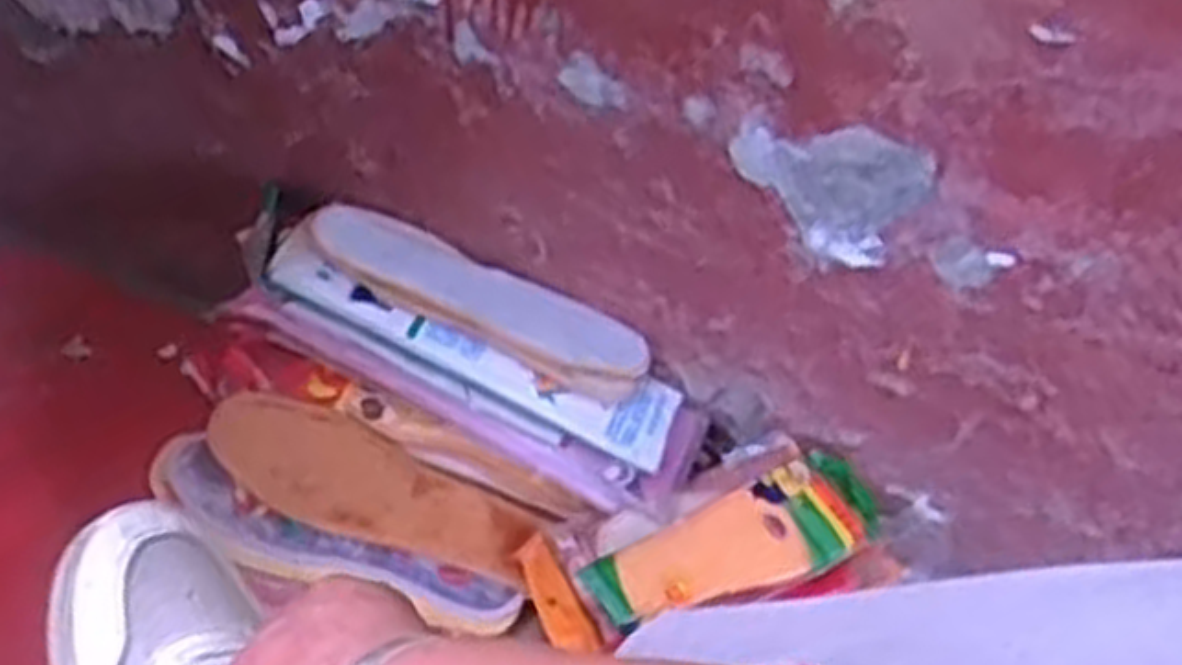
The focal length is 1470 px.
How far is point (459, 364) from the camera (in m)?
0.941
